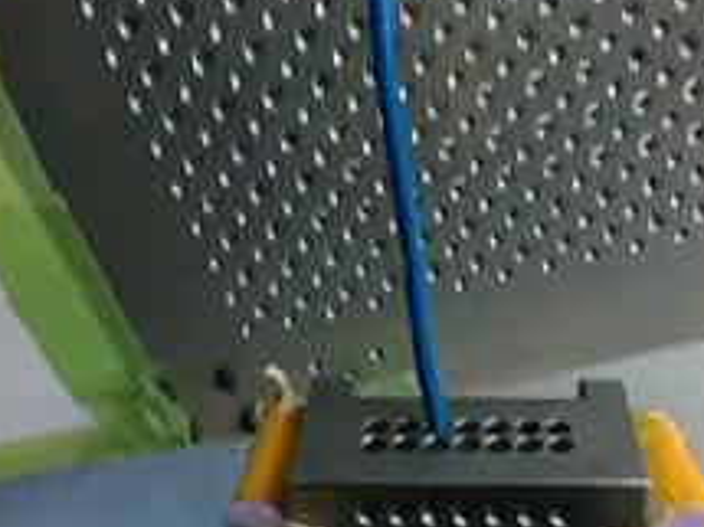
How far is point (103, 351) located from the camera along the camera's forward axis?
1.530ft

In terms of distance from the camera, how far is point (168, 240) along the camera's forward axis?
1.408ft

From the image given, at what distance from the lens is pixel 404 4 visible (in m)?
0.368

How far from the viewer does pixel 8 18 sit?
37.1cm

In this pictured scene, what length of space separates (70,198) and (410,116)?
14.3 cm

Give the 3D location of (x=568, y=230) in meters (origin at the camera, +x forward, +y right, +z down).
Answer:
(0.421, 0.094, -0.014)

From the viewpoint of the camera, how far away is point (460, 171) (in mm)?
406

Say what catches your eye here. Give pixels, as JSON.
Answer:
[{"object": "blue cable", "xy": [401, 181]}, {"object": "black connector", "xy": [469, 450]}]

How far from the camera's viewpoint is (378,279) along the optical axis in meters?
0.439

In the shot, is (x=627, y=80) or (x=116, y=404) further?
(x=116, y=404)

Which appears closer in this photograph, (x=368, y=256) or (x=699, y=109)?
(x=699, y=109)

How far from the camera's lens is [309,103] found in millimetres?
388

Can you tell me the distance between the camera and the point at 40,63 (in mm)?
382

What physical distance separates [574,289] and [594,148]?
2.87 inches

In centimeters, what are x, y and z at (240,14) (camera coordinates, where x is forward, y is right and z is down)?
(36.8, -4.0, -9.0)

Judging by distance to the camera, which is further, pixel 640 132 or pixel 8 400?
pixel 8 400

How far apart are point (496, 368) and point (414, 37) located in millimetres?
174

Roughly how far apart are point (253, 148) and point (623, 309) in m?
0.184
